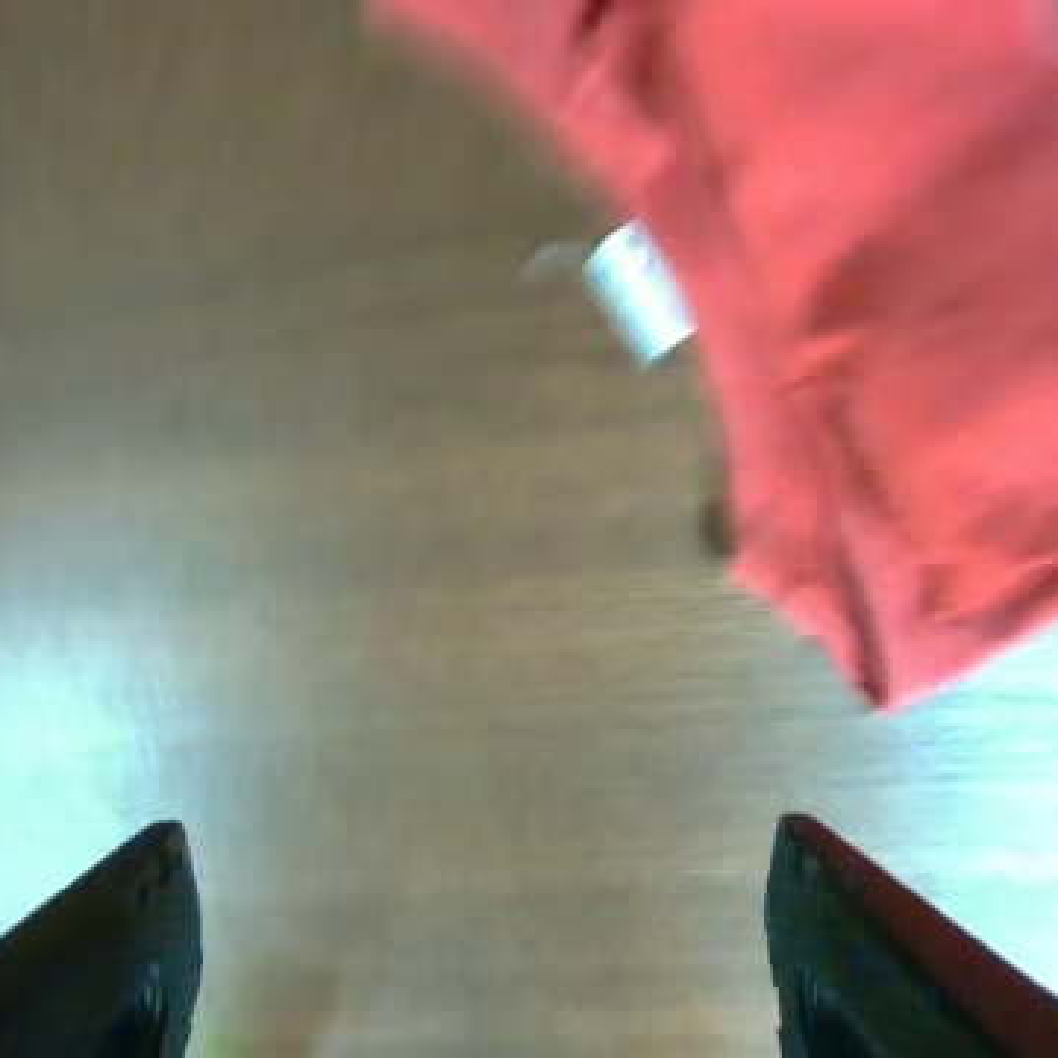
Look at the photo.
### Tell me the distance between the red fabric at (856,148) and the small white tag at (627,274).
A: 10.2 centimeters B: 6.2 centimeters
B

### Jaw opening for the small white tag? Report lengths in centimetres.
1.8 centimeters

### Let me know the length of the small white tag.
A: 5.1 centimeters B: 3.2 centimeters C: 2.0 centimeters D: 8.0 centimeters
B

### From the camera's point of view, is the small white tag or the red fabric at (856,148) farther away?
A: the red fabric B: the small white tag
B

